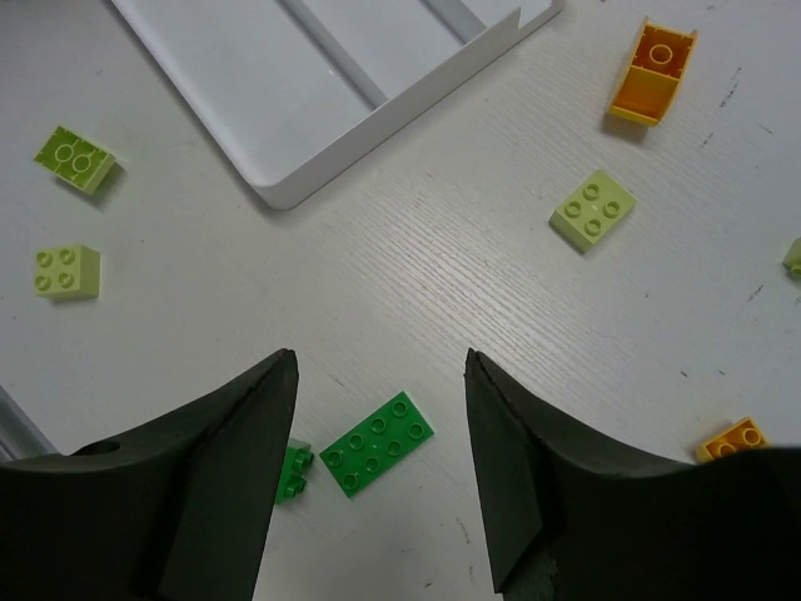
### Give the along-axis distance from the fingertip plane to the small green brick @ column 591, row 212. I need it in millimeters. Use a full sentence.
The forward distance from the fingertips along the gripper's axis to the small green brick @ column 591, row 212 is 152mm.

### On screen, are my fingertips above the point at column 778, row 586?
Yes.

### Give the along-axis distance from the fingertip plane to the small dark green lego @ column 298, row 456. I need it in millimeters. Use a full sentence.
The forward distance from the fingertips along the gripper's axis to the small dark green lego @ column 298, row 456 is 29mm.

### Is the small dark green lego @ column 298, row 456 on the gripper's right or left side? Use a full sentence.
Relative to my fingers, the small dark green lego @ column 298, row 456 is on my left.

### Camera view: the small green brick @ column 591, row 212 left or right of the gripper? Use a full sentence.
To reach the small green brick @ column 591, row 212, the hand has to go right.

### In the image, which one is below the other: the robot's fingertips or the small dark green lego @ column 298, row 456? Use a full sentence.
The small dark green lego @ column 298, row 456 appears below the robot's fingertips in the image.

